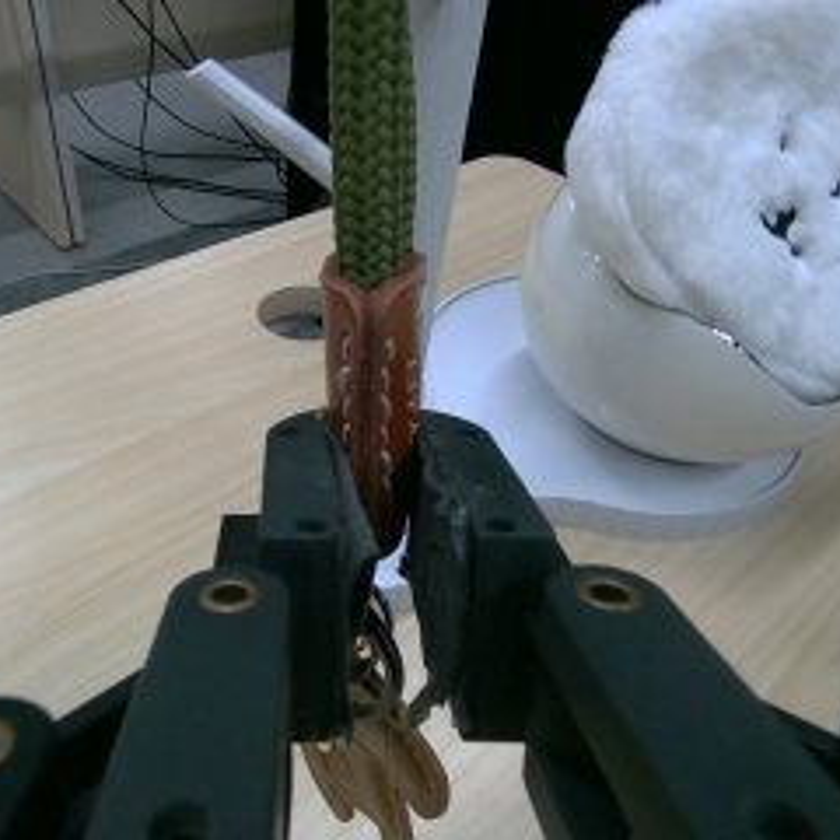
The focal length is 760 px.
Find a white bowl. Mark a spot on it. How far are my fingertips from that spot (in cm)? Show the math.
Where the fingertips would meet: pixel (375, 470), depth ≈ 11.4 cm
White bowl: pixel (663, 383), depth ≈ 24.6 cm
Forward = object depth - fingertip depth = 24.6 - 11.4 = 13.2 cm
Right of the fingertips ≈ 10.5 cm
Down from the fingertips ≈ -2.0 cm
Total distance = √(forward² + right² + down²) = √(13.2² + 10.5² + (-2.0)²) = 17.0 cm
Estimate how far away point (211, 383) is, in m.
0.339
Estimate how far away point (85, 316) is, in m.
0.373
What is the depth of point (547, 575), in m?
0.075
